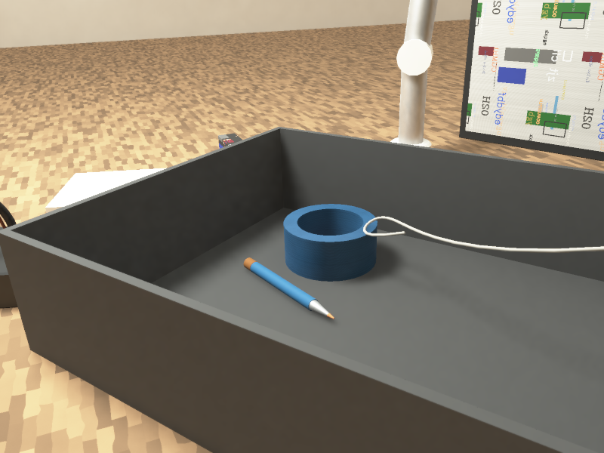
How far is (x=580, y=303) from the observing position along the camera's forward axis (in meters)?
0.537

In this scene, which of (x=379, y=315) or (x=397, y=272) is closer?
(x=379, y=315)

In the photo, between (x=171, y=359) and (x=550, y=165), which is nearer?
(x=171, y=359)

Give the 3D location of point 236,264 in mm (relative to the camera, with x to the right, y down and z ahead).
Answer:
(-76, 45, 631)

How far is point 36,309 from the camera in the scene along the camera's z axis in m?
0.458

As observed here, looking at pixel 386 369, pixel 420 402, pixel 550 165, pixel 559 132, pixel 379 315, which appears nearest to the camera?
pixel 420 402

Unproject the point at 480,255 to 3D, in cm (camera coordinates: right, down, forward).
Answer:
(21.0, 3.4, 63.4)

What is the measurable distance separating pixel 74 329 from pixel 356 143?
0.399 metres

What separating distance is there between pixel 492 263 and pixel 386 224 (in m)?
0.144

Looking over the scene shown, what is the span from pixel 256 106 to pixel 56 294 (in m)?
1.094

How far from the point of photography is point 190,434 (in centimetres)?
38.9

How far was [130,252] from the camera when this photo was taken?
0.563 metres

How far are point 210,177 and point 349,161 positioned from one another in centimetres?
18.1

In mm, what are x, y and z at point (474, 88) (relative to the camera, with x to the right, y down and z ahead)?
(239, -191, 747)

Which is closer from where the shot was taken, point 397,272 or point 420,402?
point 420,402

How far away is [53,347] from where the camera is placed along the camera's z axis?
46.7cm

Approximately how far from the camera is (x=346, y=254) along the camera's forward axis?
1.897 ft

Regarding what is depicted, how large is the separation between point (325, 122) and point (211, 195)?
2.200ft

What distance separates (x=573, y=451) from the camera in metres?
0.225

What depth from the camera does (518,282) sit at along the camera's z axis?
576 mm

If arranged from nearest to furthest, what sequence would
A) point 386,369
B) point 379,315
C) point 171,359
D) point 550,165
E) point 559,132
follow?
point 171,359
point 386,369
point 379,315
point 550,165
point 559,132

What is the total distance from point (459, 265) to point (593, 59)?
0.295 m

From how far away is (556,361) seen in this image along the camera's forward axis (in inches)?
17.99
